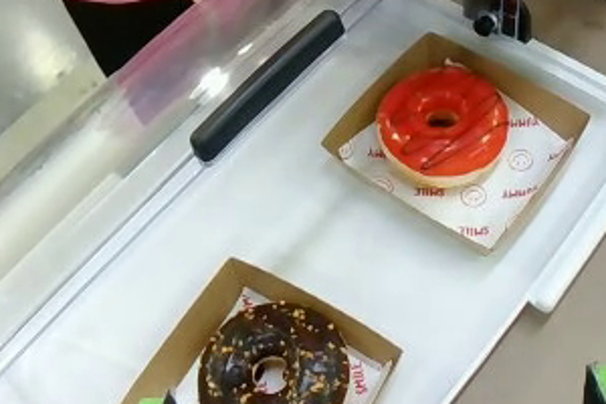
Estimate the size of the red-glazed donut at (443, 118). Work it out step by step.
Real span ≈ 9.0 cm
Opposite edges: (400, 82), (488, 169)
Span in the image = √((488 − 400)² + (169 − 82)²) = 124 px
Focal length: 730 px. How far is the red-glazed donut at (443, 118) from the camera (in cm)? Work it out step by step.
Distance = focal length × real span / span in the image = 730 × 9.0 / 124 = 53.0 cm
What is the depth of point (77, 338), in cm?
47.4
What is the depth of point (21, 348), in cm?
28.2
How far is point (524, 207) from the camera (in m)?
0.49
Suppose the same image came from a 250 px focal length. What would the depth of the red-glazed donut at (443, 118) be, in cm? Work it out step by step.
Distance = focal length × real span / span in the image = 250 × 9.0 / 124 = 18.1 cm
